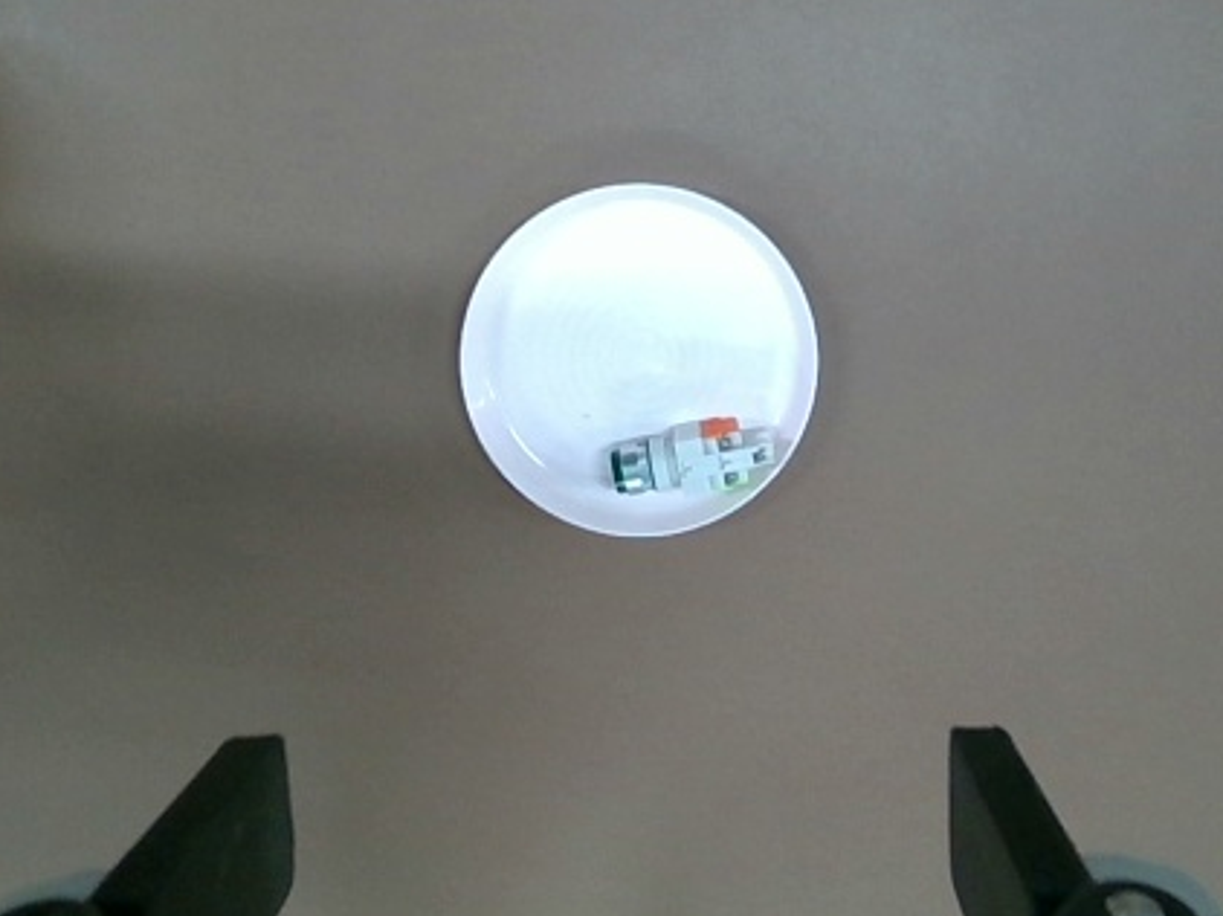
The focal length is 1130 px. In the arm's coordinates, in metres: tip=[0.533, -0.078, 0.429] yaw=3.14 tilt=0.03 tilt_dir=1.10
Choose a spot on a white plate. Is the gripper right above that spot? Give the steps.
White plate: pixel (639, 311)
Spot straight below the gripper: (675, 342)
Offset right in the image ≈ -0.019 m
Offset up in the image ≈ 0.017 m
Image right, in the arm's axes = (cos(yaw), sin(yaw)) = (cos(3.14), sin(3.14)) = (-1.000, 0.002)
Image up, in the arm's axes = (-sin(yaw), cos(yaw)) = (-0.002, -1.000)
Move = offset right * image right + offset up * image up = -0.019 * (-1.000, 0.002) + 0.017 * (-0.002, -1.000) = (0.019, -0.017) m
Target = tip + move = (0.533, -0.078) + (0.019, -0.017) = (0.552, -0.095) m
Distance to move = sqrt(0.019^2 + (-0.017)^2) = 0.025 m
Lined up (within 0.02 m)? 0.025 >= 0.02, so no
